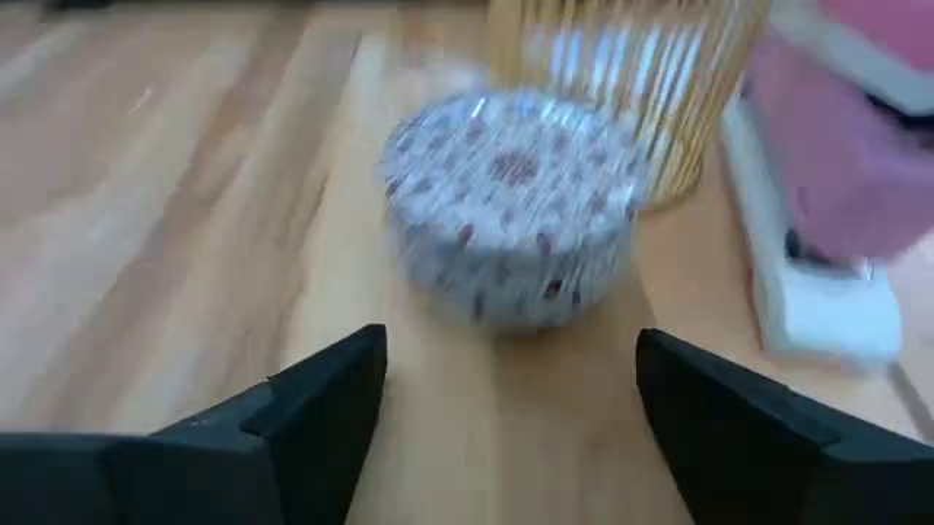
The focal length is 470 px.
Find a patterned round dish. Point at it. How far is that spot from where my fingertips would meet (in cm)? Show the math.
Where the fingertips would meet: at (515, 349), depth ≈ 11.0 cm
Patterned round dish: at (514, 166), depth ≈ 11.0 cm
Forward = object depth − fingertip depth = 11.0 − 11.0 = 0.0 cm
Right of the fingertips ≈ 0.0 cm
Down from the fingertips ≈ -4.2 cm
Straight-line distance = √(forward² + right² + down²) = √(0.0² + 0.0² + (-4.2)²) = 4.2 cm
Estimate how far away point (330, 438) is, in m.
0.068
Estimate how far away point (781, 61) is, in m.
0.138
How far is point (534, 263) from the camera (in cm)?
9.7
